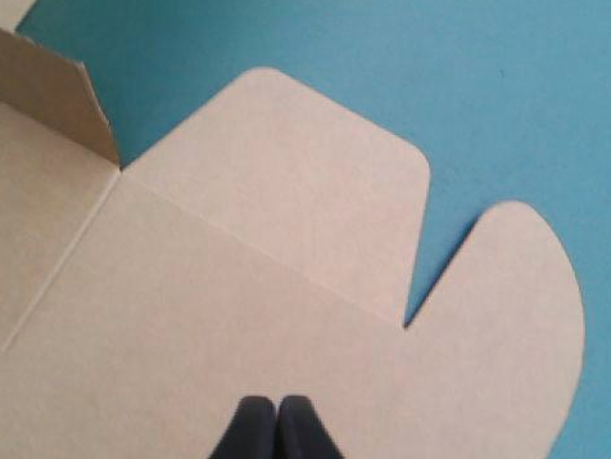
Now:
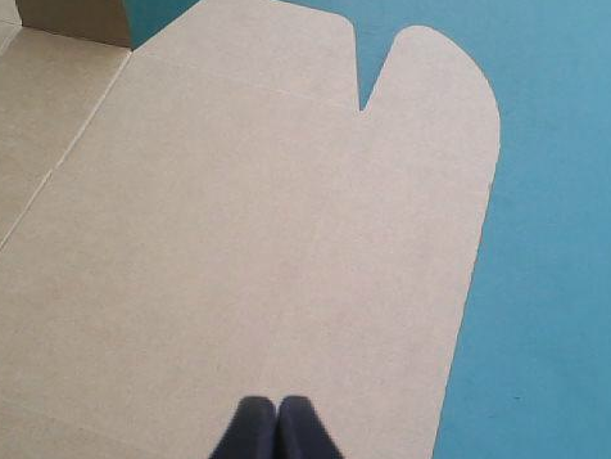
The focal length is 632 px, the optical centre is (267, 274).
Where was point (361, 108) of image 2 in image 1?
[405, 324]
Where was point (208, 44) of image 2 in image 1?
[227, 170]
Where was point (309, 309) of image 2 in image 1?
out of view
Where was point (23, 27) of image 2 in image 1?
out of view
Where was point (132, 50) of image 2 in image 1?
[122, 169]
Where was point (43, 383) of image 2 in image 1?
out of view
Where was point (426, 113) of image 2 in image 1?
[487, 347]
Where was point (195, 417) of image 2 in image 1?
out of view
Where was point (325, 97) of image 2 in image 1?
[364, 295]
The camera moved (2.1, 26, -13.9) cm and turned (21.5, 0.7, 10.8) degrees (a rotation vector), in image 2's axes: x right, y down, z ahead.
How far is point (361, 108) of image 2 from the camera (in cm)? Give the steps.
In image 1: (405, 324)
Lens distortion: small
Without the rotation = (405, 324) rotated by (-21.5, -0.7, -10.8) degrees = (442, 550)
Shift in y = 550 - 108 = 442 px
Pixels from centre = 550 - 274 = 276 px
Depth = (focal length · move down - pixels from centre · move ahead) / shift = (632 · 26 - 276 · (-13.9)) / 442 = (16432 - (-3836.4)) / 442 = 20268.4 / 442 = 45.9 cm
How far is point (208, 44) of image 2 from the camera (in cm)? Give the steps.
In image 1: (227, 170)
Lens distortion: small
Without the rotation = (227, 170) rotated by (-21.5, -0.7, -10.8) degrees = (222, 419)
Shift in y = 419 - 44 = 375 px
Pixels from centre = 419 - 274 = 145 px
Depth = (focal length · move down - pixels from centre · move ahead) / shift = (632 · 26 - 145 · (-13.9)) / 375 = (16432 - (-2015.5)) / 375 = 18447.5 / 375 = 49.2 cm
